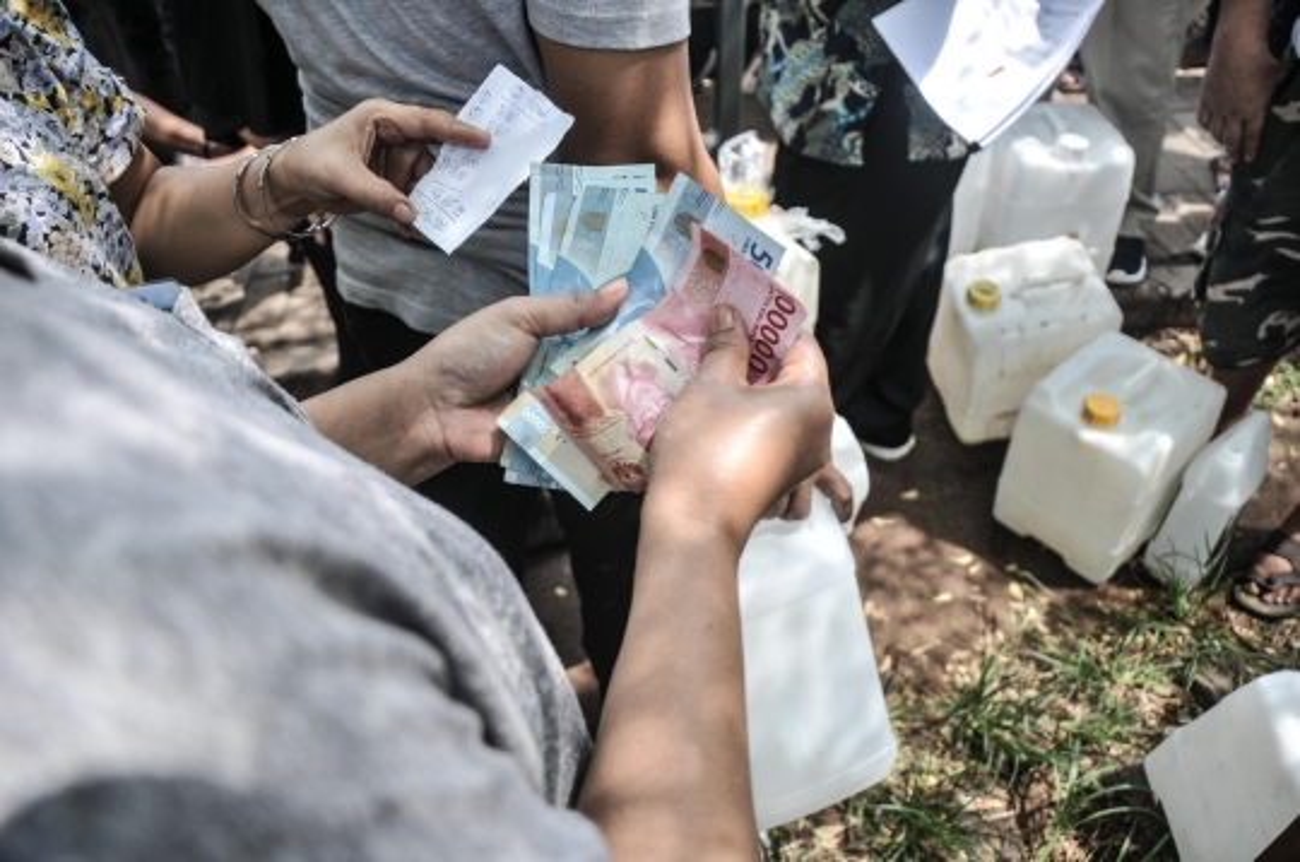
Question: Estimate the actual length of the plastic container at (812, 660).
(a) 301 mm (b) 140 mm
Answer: a

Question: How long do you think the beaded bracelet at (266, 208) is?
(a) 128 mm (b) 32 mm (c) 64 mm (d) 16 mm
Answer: c

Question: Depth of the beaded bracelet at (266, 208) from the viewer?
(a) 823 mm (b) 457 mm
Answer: a

